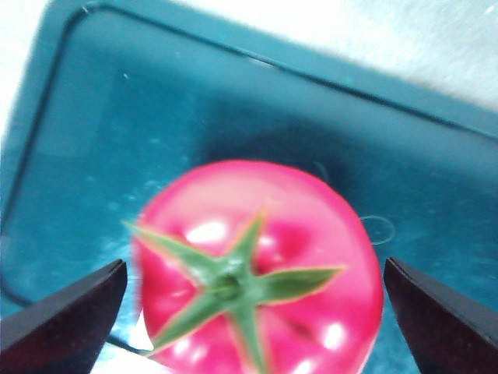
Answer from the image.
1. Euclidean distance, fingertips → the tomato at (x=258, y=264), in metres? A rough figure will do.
0.03 m
